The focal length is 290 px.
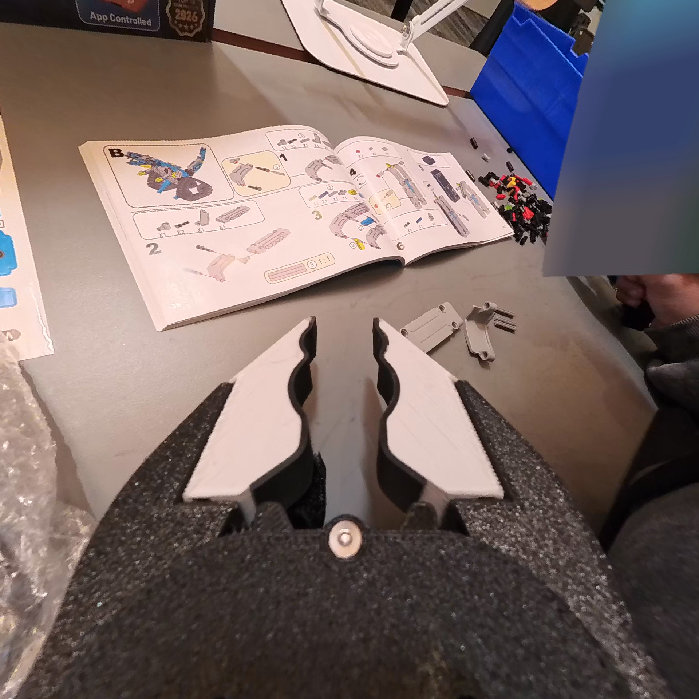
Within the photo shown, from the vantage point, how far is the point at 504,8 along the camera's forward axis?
1.066 m

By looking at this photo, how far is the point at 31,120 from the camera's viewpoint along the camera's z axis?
0.164 metres

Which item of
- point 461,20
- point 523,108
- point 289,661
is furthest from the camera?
point 461,20

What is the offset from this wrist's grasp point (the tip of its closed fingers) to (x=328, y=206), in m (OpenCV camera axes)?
(-0.015, -0.087, 0.055)

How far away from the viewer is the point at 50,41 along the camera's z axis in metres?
0.190

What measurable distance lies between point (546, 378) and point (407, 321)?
145 millimetres

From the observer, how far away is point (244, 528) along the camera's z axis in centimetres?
6.4

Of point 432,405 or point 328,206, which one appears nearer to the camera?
point 432,405

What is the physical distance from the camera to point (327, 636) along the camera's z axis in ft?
0.135

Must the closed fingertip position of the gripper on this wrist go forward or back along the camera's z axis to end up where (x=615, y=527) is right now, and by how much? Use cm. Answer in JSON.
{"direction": "forward", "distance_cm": 5.7}

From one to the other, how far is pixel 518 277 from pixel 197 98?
12.98 inches

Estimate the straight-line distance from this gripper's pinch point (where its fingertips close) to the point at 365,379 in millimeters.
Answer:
47

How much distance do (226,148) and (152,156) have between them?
1.81 inches

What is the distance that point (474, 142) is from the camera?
1.315 ft

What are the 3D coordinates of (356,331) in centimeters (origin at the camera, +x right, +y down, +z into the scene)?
(0.5, -1.2, 19.8)

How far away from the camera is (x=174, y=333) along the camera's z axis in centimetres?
15.0

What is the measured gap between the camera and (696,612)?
15.6 cm

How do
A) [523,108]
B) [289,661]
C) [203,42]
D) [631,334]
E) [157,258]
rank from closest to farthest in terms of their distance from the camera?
[289,661]
[157,258]
[203,42]
[631,334]
[523,108]

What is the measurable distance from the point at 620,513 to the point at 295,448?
27.8 cm

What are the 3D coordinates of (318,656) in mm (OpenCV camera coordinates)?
(-4, 41, 40)

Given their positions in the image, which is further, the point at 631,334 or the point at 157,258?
the point at 631,334

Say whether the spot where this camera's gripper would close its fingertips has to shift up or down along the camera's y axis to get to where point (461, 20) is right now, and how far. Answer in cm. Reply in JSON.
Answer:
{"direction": "up", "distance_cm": 386.5}

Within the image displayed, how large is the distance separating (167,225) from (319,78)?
26.8 cm

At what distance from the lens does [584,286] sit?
0.367 metres

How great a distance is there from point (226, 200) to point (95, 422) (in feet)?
0.475

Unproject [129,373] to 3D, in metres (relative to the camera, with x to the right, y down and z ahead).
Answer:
(-0.101, 0.011, 0.135)
